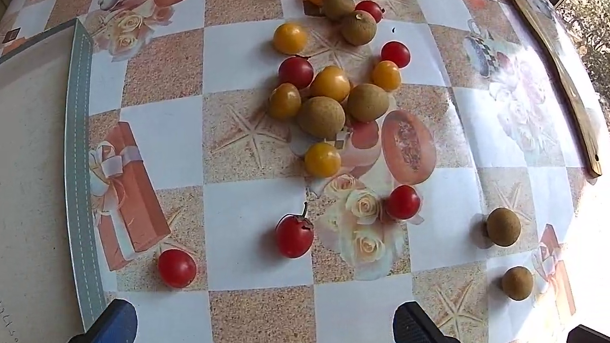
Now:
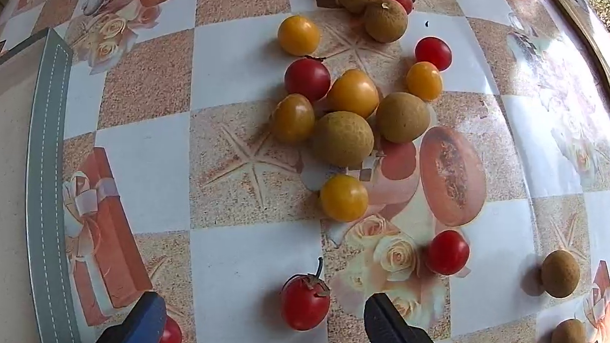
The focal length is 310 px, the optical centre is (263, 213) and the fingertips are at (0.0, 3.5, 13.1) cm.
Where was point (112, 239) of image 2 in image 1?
[136, 195]
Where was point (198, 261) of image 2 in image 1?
[210, 208]
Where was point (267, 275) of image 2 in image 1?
[264, 218]
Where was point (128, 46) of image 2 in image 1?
[146, 39]
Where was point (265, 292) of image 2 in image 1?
[263, 231]
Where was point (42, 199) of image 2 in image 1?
[75, 164]
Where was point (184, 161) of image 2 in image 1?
[198, 133]
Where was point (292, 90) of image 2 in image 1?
[284, 80]
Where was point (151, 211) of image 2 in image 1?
[170, 172]
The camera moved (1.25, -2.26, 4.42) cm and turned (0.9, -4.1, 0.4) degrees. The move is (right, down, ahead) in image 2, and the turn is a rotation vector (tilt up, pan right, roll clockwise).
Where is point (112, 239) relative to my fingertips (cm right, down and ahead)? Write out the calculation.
In image 1: (136, 195)
Lens distortion: too large to triangulate
Depth ≈ 15.6 cm
Right of the camera ≈ -8.3 cm
Down from the camera ≈ 1.5 cm
From the fingertips = (right, down, depth) - fingertips = (-8.3, 1.5, 15.6) - (0.0, 3.5, 13.1) = (-8.3, -2.0, 2.5) cm
Is that point where the fingertips would close? no
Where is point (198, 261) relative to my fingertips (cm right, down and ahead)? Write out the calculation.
In image 1: (210, 208)
Lens distortion: small
With the camera's turn undone = (210, 208) rotated by (-0.9, 4.1, -0.4) degrees = (233, 213)
Parallax in y = 213 - 261 = -48 px
Pixels from centre = 213 - 213 = 0 px
Depth = (focal length · move down - pixels from centre · move ahead) / parallax = (310 · (-2.26) - 0 · 4.42) / (-48) = (-700.6 - 0) / (-48) = -700.6 / (-48) = 14.6 cm
Right of the camera = (x - centre x) · depth / focal length = (198 - 263) · 14.6 / 310 = -3.1 cm
Down from the camera = (y - centre y) · depth / focal length = (261 - 213) · 14.6 / 310 = 2.3 cm
From the fingertips = (right, down, depth) - fingertips = (-3.1, 2.3, 14.6) - (0.0, 3.5, 13.1) = (-3.1, -1.2, 1.5) cm
Is that point where the fingertips would close? no
